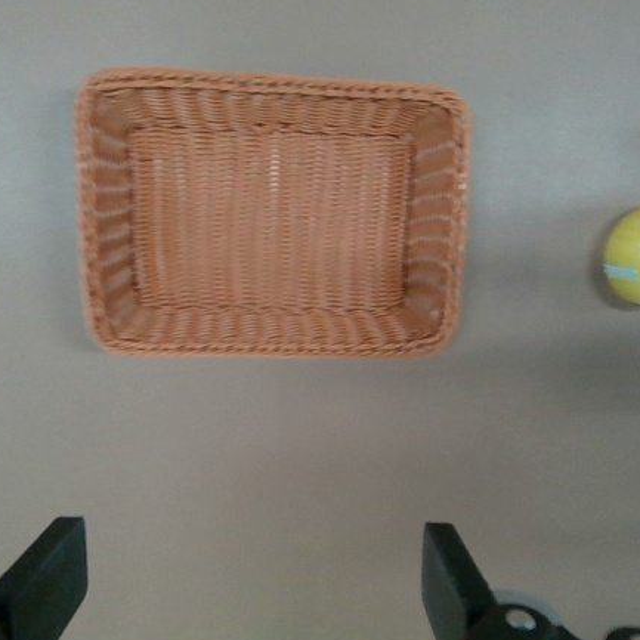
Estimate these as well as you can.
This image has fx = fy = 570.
Question: Looking at the picture, what's the actual width of the woven brown basket at pixel 268,213? Use cm. Use a full sentence.
Answer: The woven brown basket at pixel 268,213 is approximately 34.1 cm in width.

Question: the depth at the woven brown basket at pixel 268,213? Use cm. Use a full sentence.
Answer: By my estimate, the woven brown basket at pixel 268,213 is 56.5 cm from the camera.

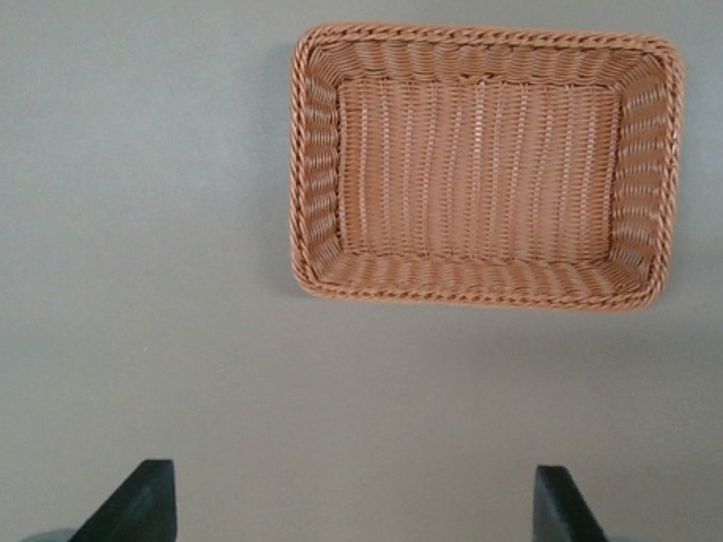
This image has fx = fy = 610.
Question: the depth at the woven brown basket at pixel 478,166? Use cm. Use a full sentence.
Answer: By my estimate, the woven brown basket at pixel 478,166 is 60.3 cm from the camera.

